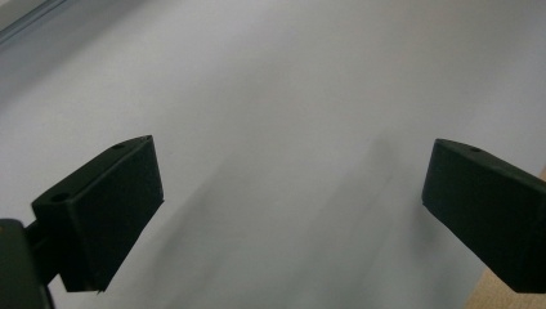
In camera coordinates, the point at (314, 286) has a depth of 10.7cm.
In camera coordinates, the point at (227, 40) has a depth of 15.3cm.
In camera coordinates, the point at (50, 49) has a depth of 15.5cm.
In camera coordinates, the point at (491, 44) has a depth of 14.7cm.
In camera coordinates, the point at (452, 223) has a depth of 8.0cm.
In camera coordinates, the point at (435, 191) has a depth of 8.6cm.
